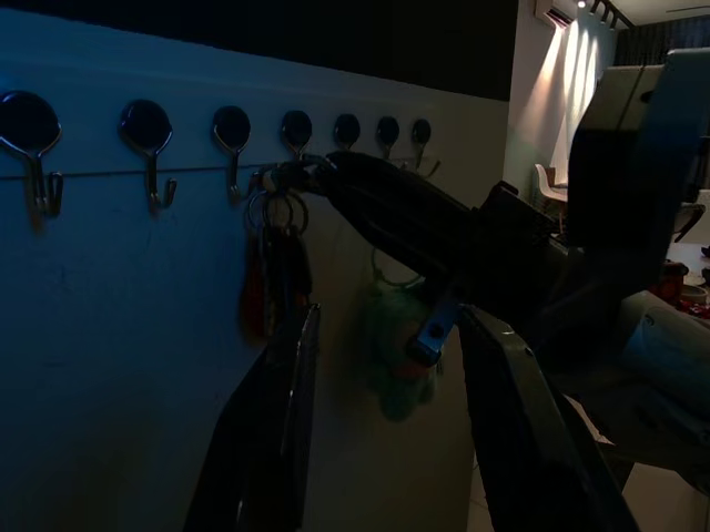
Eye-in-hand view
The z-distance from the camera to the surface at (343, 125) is 27.8 cm.
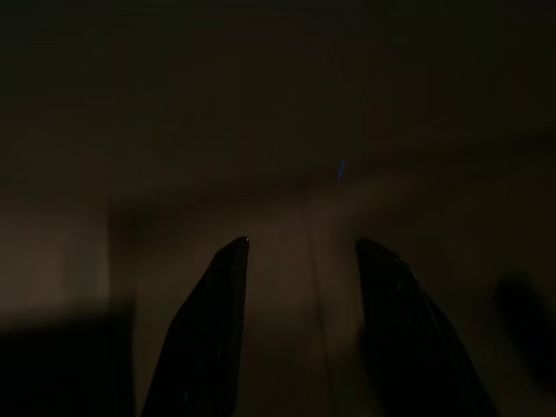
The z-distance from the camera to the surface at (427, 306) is 7.6 cm.
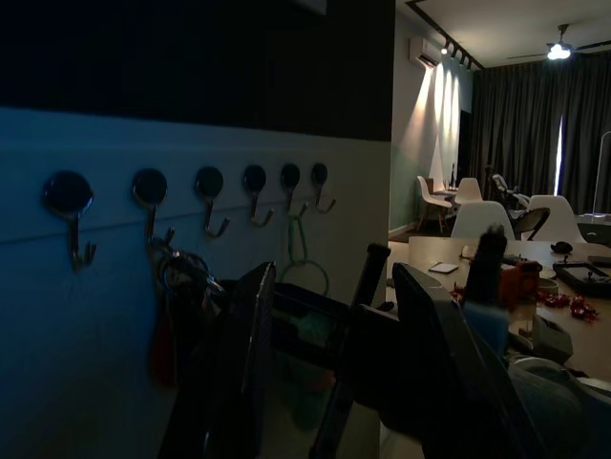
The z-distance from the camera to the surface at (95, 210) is 19.1 cm.
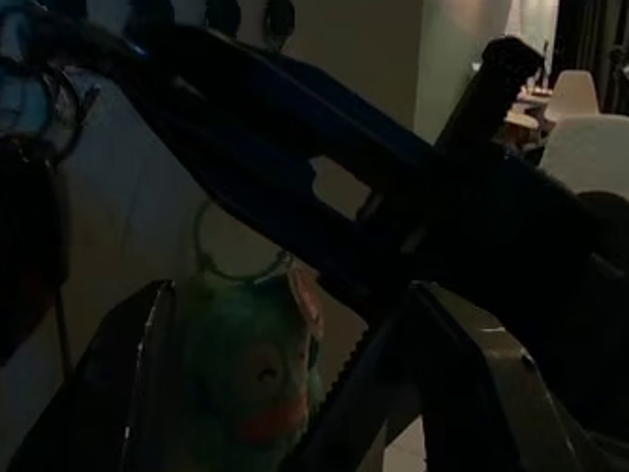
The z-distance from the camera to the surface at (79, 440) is 7.5 cm.
